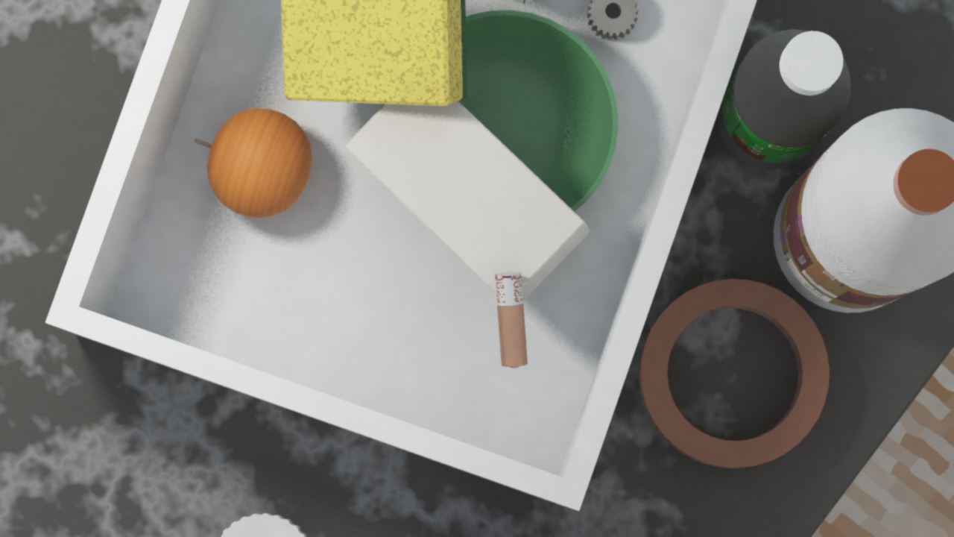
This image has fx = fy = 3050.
Prompt: From where this photo was taken, how far away is the bottle at 784,98?
A. 87cm
B. 282cm
C. 48cm
D. 156cm
Response: D. 156cm

Prompt: What's the straight distance from the bottle at 784,98 over to the box at 469,190?
A. 29cm
B. 19cm
Response: B. 19cm

Prompt: Camera-to-gear at 610,24 range?
A. 173cm
B. 84cm
Response: A. 173cm

Prompt: Give me the depth of the battery at 510,319.
A. 318cm
B. 164cm
C. 1195cm
D. 616cm
Response: B. 164cm

Prompt: Depth of point 296,447 from the viewer?
A. 173cm
B. 304cm
Response: A. 173cm

Prompt: If I'm looking through this camera, how far away is the box at 469,190?
A. 49cm
B. 166cm
C. 90cm
D. 27cm
Response: B. 166cm

Prompt: Is the gap between the camera and point 852,494 smaller than 100cm?
A. No
B. Yes
Response: A. No

